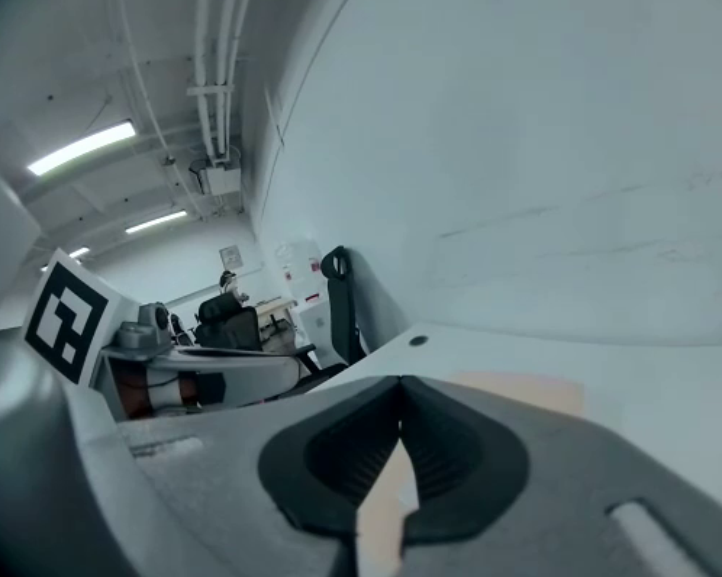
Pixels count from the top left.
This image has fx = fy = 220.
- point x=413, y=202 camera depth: 2.2 ft.
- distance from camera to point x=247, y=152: 9.8 ft.
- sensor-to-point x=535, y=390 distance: 0.9 ft.
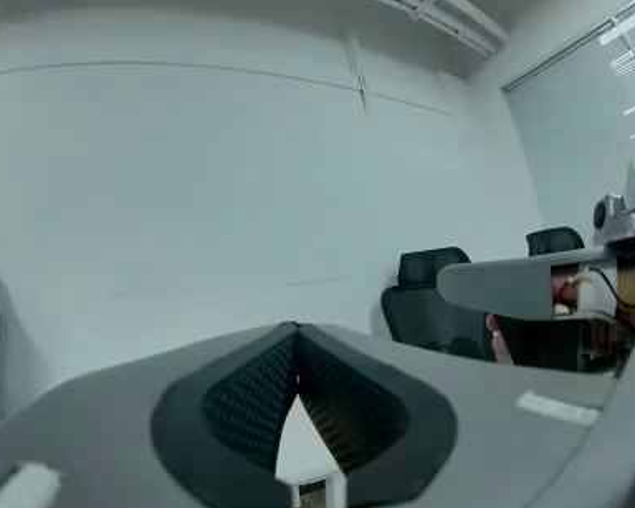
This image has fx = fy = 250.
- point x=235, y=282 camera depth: 3.3 ft.
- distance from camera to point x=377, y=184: 4.3 ft.
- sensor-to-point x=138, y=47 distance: 2.7 ft.
